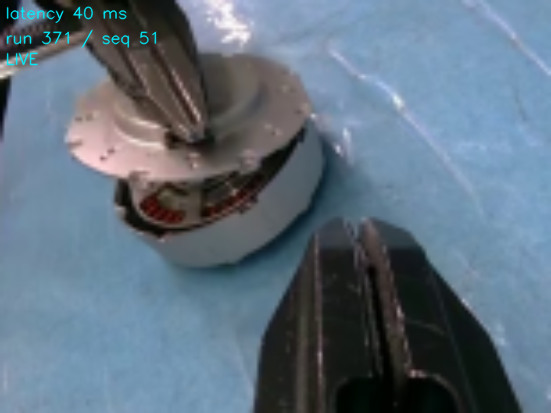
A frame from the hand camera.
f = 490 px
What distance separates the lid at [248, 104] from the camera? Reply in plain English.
The z-distance from the camera to the lid at [248, 104] is 17.7 centimetres.
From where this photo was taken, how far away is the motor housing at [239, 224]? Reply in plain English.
The image puts the motor housing at [239, 224] at a depth of 18.4 centimetres.
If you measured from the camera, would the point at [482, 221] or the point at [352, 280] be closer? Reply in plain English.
Looking at the point at [482, 221] and the point at [352, 280], the camera sits closer to the point at [352, 280].
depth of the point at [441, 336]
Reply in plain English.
The depth of the point at [441, 336] is 6.4 centimetres.
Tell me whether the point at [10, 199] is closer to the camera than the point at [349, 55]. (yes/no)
No
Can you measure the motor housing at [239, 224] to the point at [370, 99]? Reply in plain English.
Measured point to point, the motor housing at [239, 224] and the point at [370, 99] are 9.6 centimetres apart.
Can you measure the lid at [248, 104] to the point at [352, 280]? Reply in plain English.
The straight-line distance between the lid at [248, 104] and the point at [352, 280] is 11.6 centimetres.
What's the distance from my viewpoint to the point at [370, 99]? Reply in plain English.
The camera is separated from the point at [370, 99] by 23.2 centimetres.
